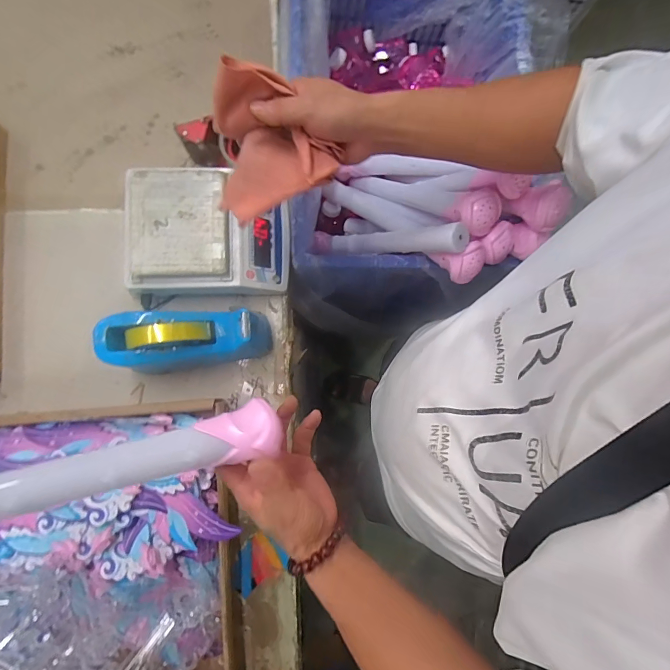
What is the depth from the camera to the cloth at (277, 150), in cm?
34.0
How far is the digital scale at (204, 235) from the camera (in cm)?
52.7
